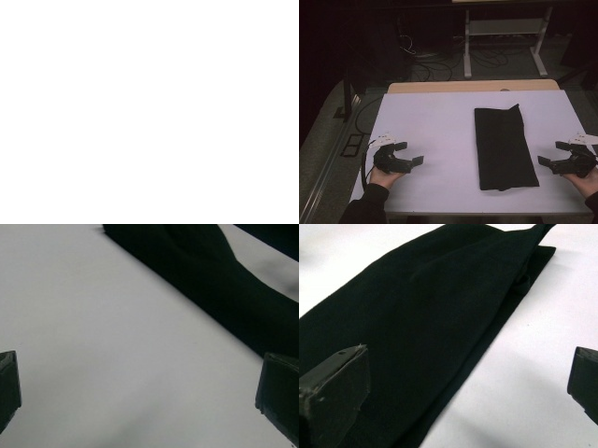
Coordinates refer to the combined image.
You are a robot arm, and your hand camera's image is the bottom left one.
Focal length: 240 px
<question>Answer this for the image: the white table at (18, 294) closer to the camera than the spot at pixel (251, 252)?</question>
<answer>Yes</answer>
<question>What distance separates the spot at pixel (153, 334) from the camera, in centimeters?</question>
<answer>Around 24.1cm.</answer>
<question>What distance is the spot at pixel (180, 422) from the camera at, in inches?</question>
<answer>I'd estimate 7.2in.</answer>
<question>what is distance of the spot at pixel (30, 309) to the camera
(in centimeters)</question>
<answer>Looks like 20.3cm.</answer>
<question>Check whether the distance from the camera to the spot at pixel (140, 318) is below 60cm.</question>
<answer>Yes</answer>
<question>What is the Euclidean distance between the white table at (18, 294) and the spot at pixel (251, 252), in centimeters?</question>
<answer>Around 45.9cm, point to point.</answer>
